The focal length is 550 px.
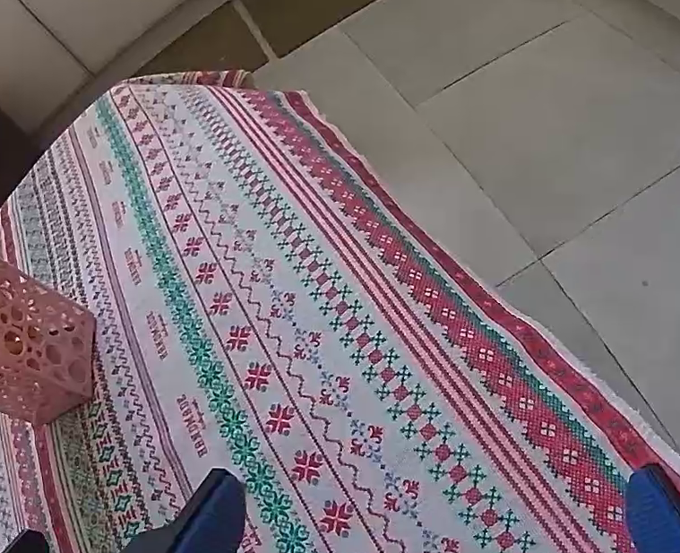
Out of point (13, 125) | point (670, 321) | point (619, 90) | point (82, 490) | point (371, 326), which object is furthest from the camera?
point (13, 125)

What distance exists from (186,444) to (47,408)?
13.4 cm

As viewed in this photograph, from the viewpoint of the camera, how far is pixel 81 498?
1.005 ft

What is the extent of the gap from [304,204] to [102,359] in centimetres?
17.3

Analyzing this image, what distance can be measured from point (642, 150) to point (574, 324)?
8.73 inches

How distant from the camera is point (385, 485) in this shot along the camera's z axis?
0.726ft

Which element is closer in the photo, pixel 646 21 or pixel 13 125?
pixel 646 21

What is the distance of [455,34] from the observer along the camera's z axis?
751 millimetres

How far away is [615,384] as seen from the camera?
430 millimetres

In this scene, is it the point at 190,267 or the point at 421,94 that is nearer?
the point at 190,267

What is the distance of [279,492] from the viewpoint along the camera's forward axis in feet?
0.80

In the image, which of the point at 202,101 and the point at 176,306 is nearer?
the point at 176,306

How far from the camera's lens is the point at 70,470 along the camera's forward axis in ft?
1.06

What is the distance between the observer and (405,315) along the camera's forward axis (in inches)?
9.99

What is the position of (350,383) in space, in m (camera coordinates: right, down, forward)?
(0.005, 0.049, 0.252)

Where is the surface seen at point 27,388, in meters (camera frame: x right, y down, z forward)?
(-0.206, 0.065, 0.312)

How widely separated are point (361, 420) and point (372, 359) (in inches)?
1.12

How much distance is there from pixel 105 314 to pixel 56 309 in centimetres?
4.0

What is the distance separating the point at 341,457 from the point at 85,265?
0.29 metres

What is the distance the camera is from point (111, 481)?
0.30 m

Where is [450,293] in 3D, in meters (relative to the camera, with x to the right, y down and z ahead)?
(0.054, 0.008, 0.266)

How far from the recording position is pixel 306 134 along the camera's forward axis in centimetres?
37.4

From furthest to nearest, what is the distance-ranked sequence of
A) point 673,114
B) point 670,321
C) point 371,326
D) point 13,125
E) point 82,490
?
point 13,125, point 673,114, point 670,321, point 82,490, point 371,326
